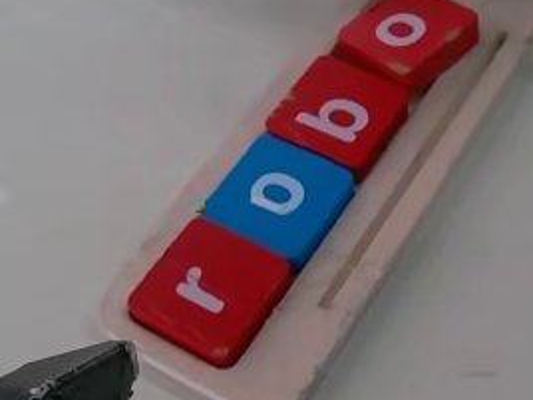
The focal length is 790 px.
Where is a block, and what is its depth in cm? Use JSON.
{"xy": [341, 110], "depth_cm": 21.3}
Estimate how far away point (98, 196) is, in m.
0.216
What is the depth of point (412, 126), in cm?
21.8
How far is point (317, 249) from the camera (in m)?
0.199
